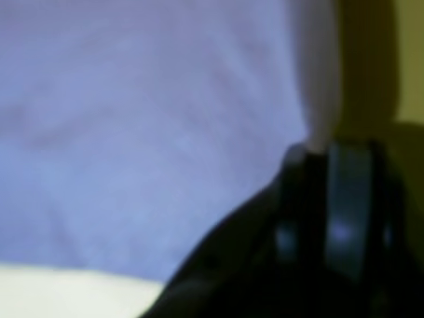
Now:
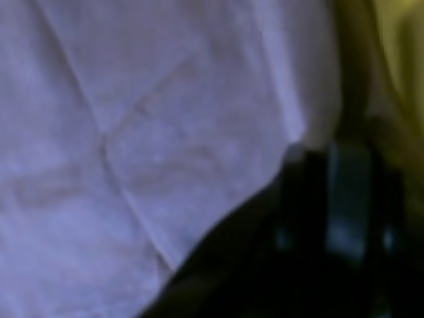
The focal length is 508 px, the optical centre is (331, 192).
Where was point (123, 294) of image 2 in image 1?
hidden
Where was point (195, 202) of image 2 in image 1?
hidden
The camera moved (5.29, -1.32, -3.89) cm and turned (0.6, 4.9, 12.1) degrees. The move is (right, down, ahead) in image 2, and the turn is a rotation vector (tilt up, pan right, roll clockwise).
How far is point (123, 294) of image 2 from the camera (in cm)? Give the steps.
Same point in image 1: hidden, so can't triangulate
Estimated depth ≈ 22.8 cm
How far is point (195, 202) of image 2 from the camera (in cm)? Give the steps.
Same point in image 1: hidden, so can't triangulate
Estimated depth ≈ 19.8 cm
